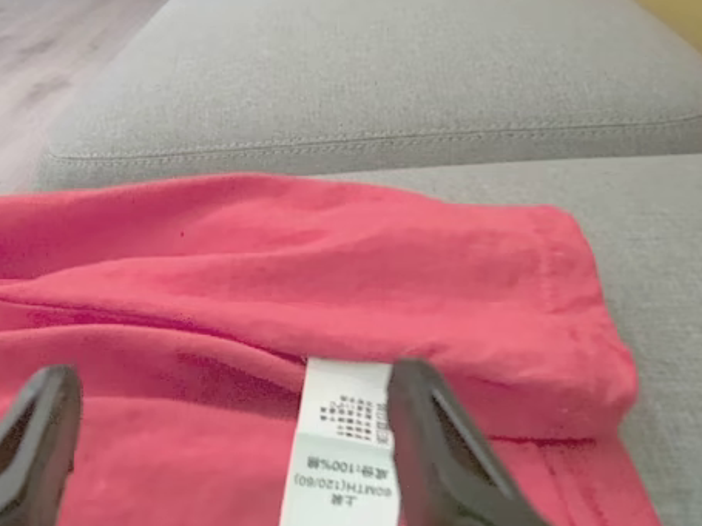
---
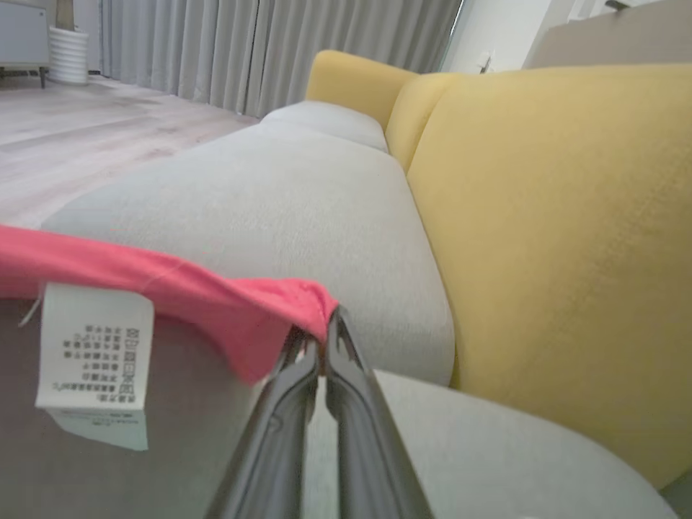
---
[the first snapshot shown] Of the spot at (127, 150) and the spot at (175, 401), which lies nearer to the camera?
spot at (175, 401)
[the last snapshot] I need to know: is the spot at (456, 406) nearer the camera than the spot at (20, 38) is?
yep
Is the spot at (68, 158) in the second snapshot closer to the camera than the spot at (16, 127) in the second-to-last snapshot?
yep
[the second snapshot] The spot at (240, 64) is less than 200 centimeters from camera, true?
nope
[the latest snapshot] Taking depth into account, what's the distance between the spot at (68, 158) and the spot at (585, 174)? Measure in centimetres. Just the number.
172.7
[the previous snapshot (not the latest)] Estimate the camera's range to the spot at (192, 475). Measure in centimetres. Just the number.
16.9
